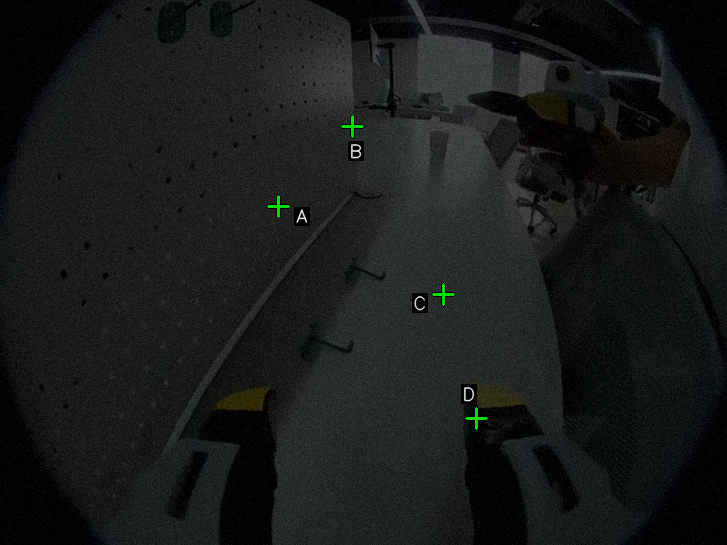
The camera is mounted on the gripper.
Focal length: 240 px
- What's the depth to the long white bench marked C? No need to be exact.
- Roughly 272 millimetres from the viewpoint.
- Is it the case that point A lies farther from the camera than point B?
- No.
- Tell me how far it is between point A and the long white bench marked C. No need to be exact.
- roughly 220 millimetres
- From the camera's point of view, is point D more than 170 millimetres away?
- No.
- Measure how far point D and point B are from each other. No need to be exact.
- 473 millimetres or so.
